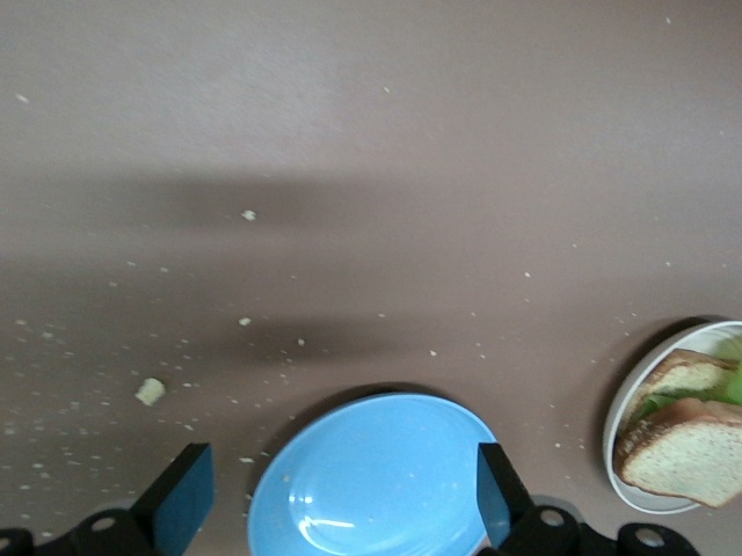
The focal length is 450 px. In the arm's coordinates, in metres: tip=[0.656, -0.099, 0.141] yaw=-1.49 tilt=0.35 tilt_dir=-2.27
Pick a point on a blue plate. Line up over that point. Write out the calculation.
Blue plate: pixel (371, 475)
Where the gripper would land: (303, 307)
Offset right in the image ≈ 0.043 m
Offset up in the image ≈ -0.144 m
Image right, in the arm's axes = (cos(yaw), sin(yaw)) = (cos(-1.49), sin(-1.49)) = (0.081, -0.997)
Image up, in the arm's axes = (-sin(yaw), cos(yaw)) = (0.997, 0.081)
Move = offset right × image right + offset up × image up = 0.043 × (0.081, -0.997) + (-0.144) × (0.997, 0.081) = (-0.140, -0.055) m
Goal = tip + move = (0.656, -0.099) + (-0.140, -0.055) = (0.516, -0.154) m
Length of the move = √((-0.140)² + (-0.055)²) = 0.150 m
Lined up before the move (within 0.02 m)? 0.150 ≥ 0.02, so no
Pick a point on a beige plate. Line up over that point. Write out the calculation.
Beige plate: pixel (612, 424)
Where the gripper would land: (303, 307)
Offset right in the image ≈ 0.249 m
Offset up in the image ≈ -0.126 m
Image right, in the arm's axes = (cos(yaw), sin(yaw)) = (cos(-1.49), sin(-1.49)) = (0.081, -0.997)
Image up, in the arm's axes = (-sin(yaw), cos(yaw)) = (0.997, 0.081)
Move = offset right × image right + offset up × image up = 0.249 × (0.081, -0.997) + (-0.126) × (0.997, 0.081) = (-0.105, -0.258) m
Goal = tip + move = (0.656, -0.099) + (-0.105, -0.258) = (0.551, -0.357) m
Length of the move = √((-0.105)² + (-0.258)²) = 0.279 m
Lined up before the move (within 0.02 m)? 0.279 ≥ 0.02, so no
